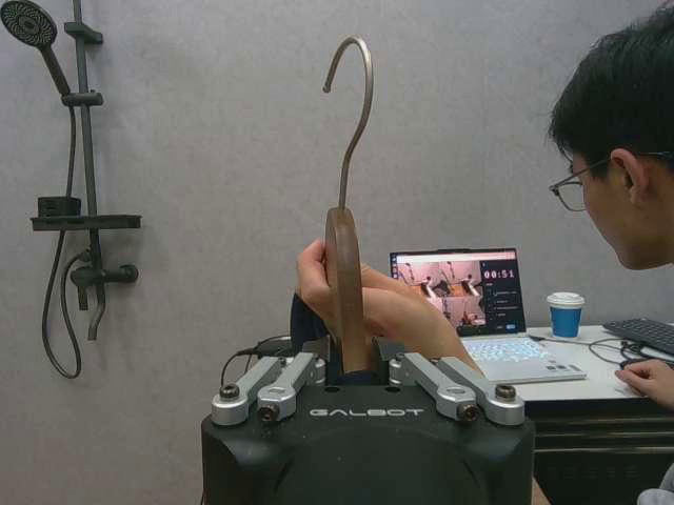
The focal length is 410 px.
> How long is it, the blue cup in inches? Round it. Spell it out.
five inches
